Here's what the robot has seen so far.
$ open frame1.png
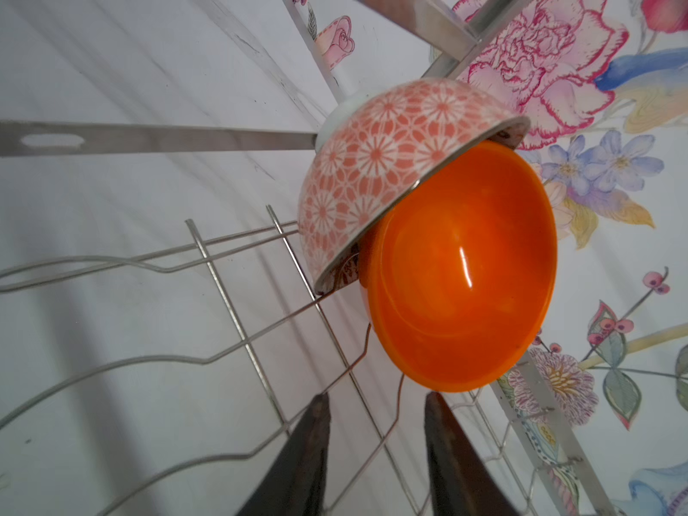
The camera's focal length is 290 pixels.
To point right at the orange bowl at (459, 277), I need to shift 4.4 centimetres to the right and 0.6 centimetres up.
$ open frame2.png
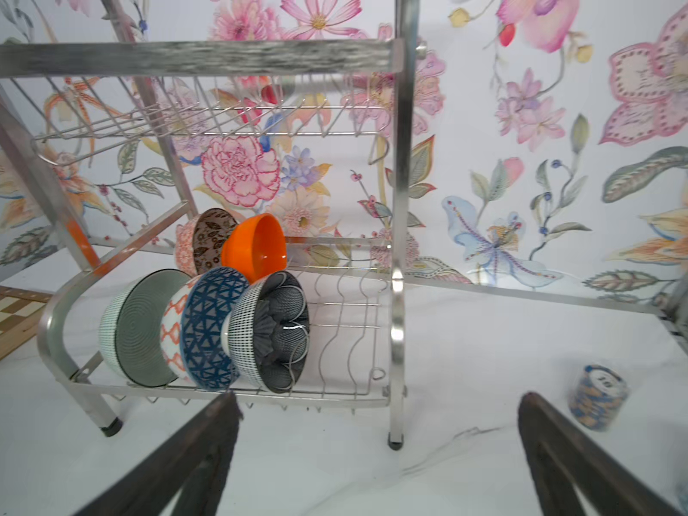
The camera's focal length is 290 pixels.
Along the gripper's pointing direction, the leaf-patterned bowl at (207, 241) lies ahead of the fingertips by 32.7 centimetres.
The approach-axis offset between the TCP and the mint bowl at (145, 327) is 15.6 centimetres.
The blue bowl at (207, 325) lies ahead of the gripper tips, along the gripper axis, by 14.4 centimetres.
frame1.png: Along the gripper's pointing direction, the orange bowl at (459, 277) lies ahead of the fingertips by 7.0 centimetres.
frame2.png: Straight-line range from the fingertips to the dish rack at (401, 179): 16.5 centimetres.
